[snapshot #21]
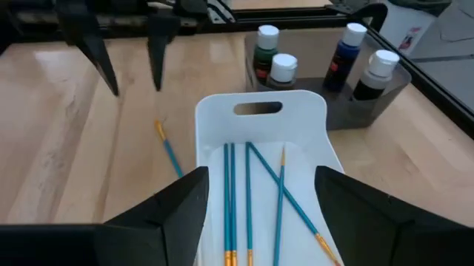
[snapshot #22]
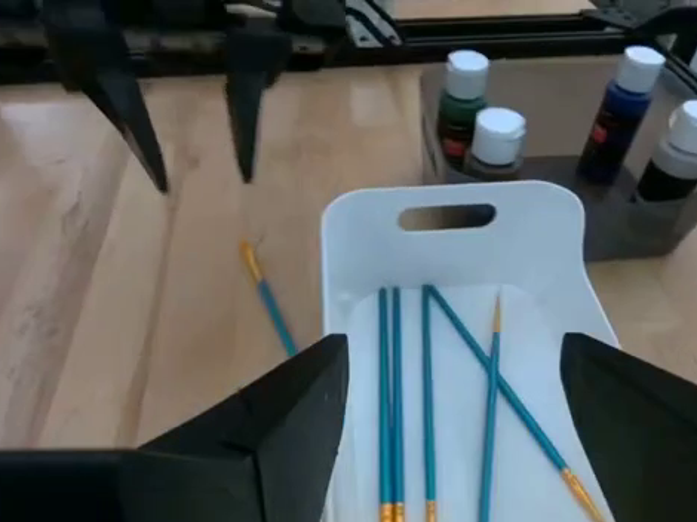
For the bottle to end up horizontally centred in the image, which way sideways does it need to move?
left
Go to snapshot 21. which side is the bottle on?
right
